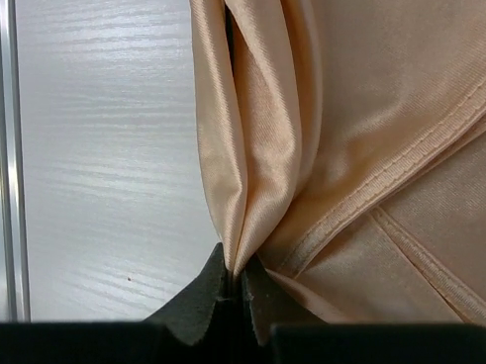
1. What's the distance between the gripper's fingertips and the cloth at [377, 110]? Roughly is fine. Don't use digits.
Seven centimetres.
